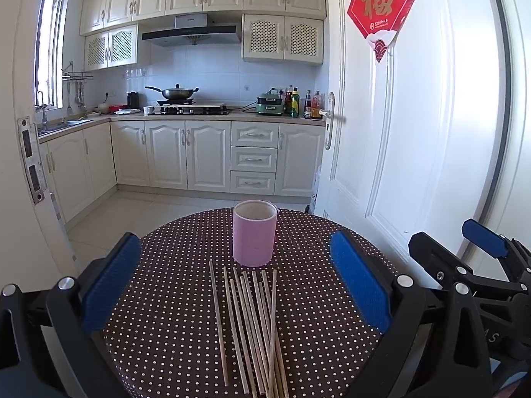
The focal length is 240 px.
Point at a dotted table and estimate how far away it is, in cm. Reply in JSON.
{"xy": [311, 332], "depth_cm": 27.1}
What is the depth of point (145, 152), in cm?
212.6
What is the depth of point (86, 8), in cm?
180.4
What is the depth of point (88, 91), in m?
2.291
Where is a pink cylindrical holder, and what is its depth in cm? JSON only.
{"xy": [255, 232], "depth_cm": 40.3}
